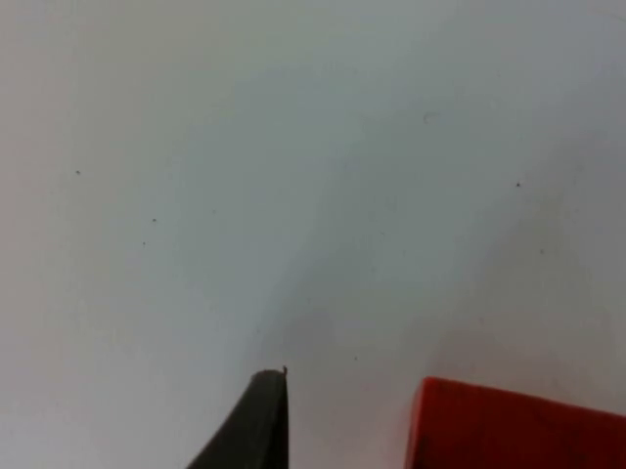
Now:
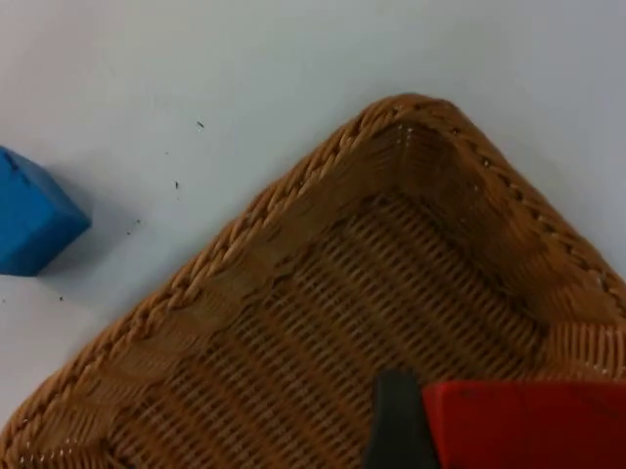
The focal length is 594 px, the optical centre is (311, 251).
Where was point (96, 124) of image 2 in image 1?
out of view
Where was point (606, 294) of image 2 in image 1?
out of view
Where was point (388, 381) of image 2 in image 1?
on the gripper
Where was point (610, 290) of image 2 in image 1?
out of view
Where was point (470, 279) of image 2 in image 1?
out of view
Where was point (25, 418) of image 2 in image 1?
out of view
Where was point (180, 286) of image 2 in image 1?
out of view
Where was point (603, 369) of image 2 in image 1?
out of view
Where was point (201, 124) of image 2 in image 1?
out of view
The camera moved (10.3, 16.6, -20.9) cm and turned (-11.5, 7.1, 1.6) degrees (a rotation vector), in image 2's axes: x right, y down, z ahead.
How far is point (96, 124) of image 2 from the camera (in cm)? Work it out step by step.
Match in image 1: out of view, so can't triangulate
Estimated depth ≈ 37.3 cm
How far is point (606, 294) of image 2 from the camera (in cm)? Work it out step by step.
Match in image 1: out of view, so can't triangulate
Estimated depth ≈ 29.0 cm
